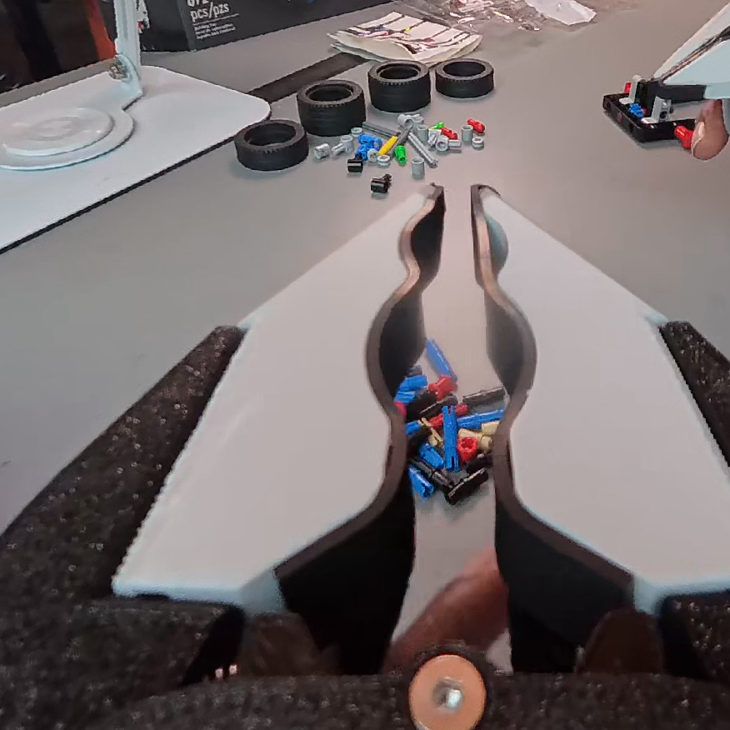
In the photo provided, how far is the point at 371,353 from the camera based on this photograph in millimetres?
92

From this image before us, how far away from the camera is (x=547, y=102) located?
438 millimetres

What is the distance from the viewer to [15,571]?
75mm

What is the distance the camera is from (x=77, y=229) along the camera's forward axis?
37.6 centimetres

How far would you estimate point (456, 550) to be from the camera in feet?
0.72

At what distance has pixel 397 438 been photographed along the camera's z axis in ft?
0.27

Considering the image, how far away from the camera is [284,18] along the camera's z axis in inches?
22.87

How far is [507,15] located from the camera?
534 mm

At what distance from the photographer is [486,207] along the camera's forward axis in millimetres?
123
